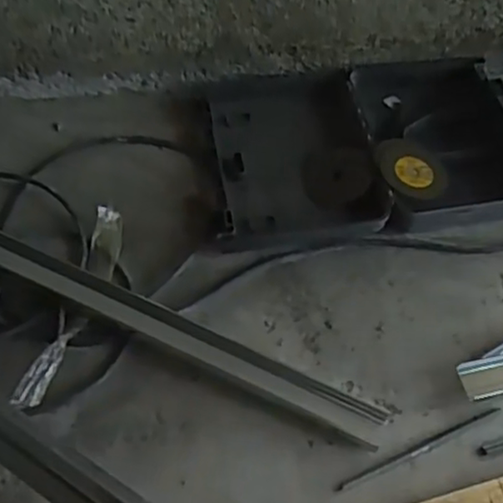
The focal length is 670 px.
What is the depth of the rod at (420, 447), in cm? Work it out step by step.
Edge pixels: (337, 491), (500, 408)
Actual span ~ 22.1 cm
Apparent span = sqrt((500 - 337)**2 + (491 - 408)**2) = 183 px
Depth = focal length * actual span / apparent span = 670 * 22.1 / 183 = 80.9 cm
